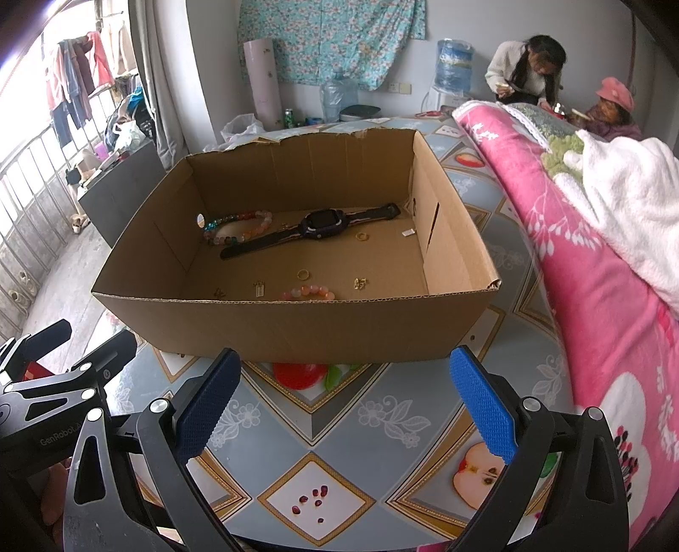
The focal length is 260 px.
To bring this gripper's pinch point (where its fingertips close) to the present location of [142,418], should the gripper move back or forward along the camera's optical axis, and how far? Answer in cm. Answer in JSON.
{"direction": "back", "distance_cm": 7.4}

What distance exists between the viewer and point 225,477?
0.507 ft

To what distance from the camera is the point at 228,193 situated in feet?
1.021

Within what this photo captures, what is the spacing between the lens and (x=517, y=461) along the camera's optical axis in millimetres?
43

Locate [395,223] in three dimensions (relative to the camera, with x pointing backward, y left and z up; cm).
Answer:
(-31.4, -6.0, 6.9)

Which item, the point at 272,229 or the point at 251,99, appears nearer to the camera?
the point at 272,229

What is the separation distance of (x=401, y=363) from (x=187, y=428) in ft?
0.597

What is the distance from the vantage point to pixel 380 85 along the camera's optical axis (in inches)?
58.08

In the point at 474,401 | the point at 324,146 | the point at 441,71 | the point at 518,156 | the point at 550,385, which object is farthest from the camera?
the point at 441,71

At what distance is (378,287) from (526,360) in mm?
166

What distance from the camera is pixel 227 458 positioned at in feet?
0.541

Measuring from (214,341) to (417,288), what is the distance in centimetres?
19.3

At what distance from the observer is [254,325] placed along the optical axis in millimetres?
151

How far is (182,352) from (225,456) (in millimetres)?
109

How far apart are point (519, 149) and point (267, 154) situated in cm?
46.9

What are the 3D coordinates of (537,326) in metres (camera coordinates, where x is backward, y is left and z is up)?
(-0.209, -0.192, -0.047)

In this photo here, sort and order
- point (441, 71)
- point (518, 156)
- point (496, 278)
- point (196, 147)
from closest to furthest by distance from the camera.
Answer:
point (496, 278)
point (518, 156)
point (441, 71)
point (196, 147)

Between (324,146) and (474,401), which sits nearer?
(474,401)

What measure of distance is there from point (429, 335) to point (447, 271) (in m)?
0.060

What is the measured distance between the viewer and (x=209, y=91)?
3.815ft

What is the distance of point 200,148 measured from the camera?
4.748 feet

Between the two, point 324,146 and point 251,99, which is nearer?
point 324,146

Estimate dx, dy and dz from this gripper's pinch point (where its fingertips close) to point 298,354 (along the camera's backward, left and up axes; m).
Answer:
(-0.062, 0.037, -0.021)

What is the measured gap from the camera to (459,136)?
450 millimetres

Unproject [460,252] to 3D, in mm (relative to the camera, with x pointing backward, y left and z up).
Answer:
(-169, -79, 19)

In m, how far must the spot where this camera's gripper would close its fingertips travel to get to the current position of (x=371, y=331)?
0.031

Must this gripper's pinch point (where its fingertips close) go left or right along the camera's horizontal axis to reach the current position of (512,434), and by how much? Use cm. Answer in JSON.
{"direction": "right", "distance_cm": 4.8}
